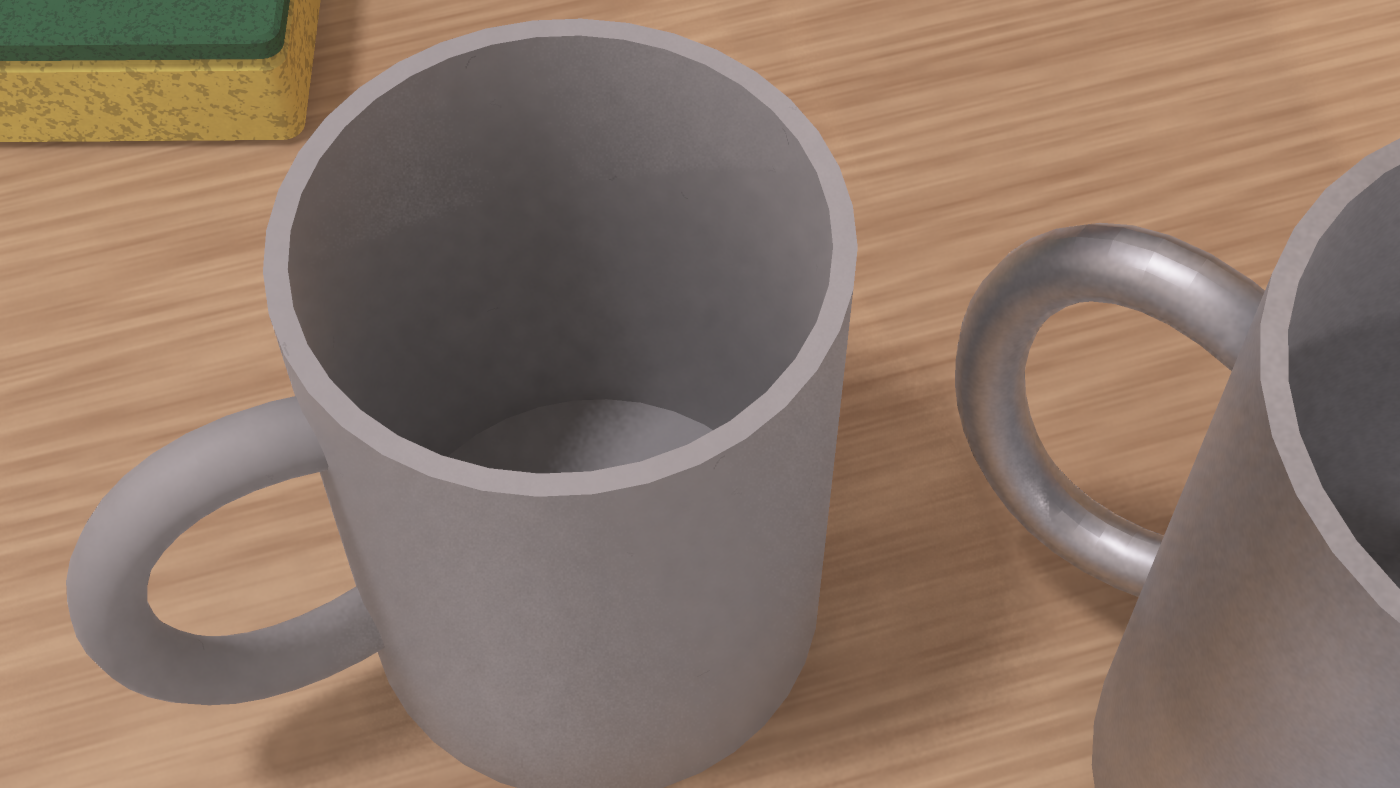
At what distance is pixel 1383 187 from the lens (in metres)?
0.232

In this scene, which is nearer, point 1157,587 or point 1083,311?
point 1157,587

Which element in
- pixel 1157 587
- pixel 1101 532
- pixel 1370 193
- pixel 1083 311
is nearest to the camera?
pixel 1370 193

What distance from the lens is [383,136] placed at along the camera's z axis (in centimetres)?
26.3

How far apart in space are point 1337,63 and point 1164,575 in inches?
6.42

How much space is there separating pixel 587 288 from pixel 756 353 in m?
0.029

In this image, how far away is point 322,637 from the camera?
28.9cm

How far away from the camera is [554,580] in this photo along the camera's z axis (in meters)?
0.242

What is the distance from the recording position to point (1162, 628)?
0.852ft

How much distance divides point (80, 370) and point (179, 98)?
0.053 metres

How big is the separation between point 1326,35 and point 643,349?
15.9 centimetres

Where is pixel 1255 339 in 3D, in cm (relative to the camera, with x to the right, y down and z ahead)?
(6.1, -0.6, 22.0)

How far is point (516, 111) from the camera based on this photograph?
0.897ft

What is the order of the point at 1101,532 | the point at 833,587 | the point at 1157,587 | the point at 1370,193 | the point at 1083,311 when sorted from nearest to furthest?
the point at 1370,193
the point at 1157,587
the point at 1101,532
the point at 833,587
the point at 1083,311

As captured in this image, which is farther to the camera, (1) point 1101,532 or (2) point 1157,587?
(1) point 1101,532

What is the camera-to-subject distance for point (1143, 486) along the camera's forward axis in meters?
0.333

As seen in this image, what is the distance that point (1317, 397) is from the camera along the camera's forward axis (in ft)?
0.911

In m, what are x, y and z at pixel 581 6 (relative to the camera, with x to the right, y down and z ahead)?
(-0.023, -0.076, 0.392)

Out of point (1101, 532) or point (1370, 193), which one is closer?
point (1370, 193)

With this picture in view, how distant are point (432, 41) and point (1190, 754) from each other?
0.208m

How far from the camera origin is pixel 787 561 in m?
0.269

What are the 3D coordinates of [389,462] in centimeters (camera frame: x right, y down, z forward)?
(-3.6, 0.8, 22.9)

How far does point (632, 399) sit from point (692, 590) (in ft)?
0.288
